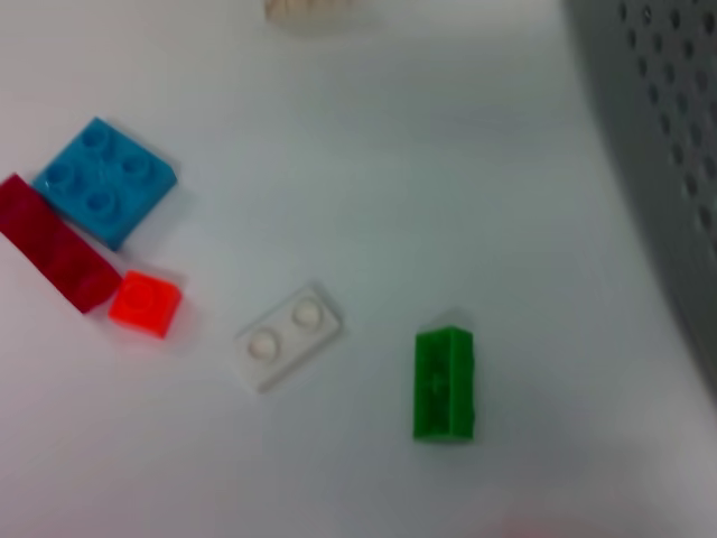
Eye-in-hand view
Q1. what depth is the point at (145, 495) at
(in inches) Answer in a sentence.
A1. In this image, the depth of the point at (145, 495) is roughly 7.6 inches.

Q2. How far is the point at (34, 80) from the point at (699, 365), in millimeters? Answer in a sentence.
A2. The Euclidean distance from the point at (34, 80) to the point at (699, 365) measures 239 millimeters.

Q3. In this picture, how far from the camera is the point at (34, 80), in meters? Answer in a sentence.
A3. The point at (34, 80) is at a depth of 0.236 meters.

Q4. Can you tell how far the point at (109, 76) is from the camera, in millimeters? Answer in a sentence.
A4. The point at (109, 76) appears at a camera distance of 238 millimeters.

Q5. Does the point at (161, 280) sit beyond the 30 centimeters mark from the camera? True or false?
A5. false

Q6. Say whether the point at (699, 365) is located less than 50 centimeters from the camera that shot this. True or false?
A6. true

